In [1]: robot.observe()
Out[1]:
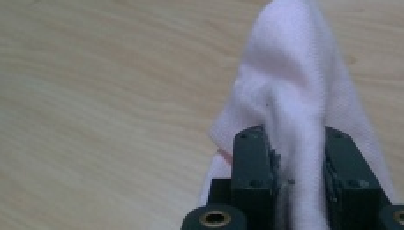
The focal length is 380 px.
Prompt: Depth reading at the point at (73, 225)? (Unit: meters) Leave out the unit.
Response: 0.233

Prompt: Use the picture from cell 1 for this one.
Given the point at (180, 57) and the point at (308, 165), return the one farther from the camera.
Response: point at (180, 57)

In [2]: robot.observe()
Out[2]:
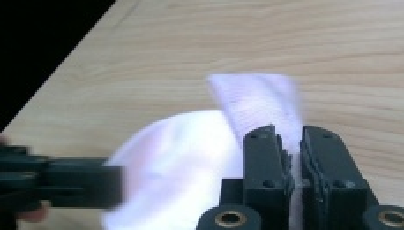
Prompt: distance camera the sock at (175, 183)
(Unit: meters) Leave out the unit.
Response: 0.202

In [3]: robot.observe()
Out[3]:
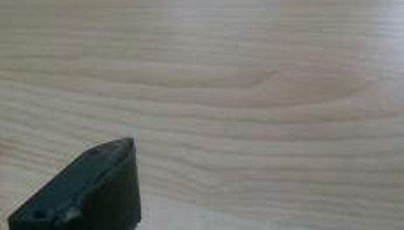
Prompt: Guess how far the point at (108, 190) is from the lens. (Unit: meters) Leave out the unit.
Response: 0.083

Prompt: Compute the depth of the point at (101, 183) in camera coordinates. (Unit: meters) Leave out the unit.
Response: 0.081

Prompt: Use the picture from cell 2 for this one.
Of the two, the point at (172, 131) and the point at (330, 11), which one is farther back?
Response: point at (330, 11)

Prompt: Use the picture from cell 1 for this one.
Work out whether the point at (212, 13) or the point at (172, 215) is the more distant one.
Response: point at (212, 13)

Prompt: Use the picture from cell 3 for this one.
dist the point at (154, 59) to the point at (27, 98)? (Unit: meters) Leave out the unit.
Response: 0.081

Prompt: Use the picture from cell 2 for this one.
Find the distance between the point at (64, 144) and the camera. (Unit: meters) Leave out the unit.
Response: 0.389

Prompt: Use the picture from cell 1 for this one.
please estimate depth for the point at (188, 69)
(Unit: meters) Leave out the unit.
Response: 0.308

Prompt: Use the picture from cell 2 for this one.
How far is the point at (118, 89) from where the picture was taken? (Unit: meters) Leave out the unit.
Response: 0.399

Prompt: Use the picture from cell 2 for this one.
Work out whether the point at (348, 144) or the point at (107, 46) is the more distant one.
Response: point at (107, 46)

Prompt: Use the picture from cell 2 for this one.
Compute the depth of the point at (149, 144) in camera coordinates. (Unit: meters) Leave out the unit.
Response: 0.221

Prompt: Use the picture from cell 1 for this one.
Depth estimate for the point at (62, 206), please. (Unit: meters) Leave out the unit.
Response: 0.246

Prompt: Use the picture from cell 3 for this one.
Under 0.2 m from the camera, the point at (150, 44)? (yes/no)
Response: No.

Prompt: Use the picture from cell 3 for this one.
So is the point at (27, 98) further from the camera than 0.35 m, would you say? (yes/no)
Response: No.

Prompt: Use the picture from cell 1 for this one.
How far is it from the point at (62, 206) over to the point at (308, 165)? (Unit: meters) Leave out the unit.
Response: 0.197

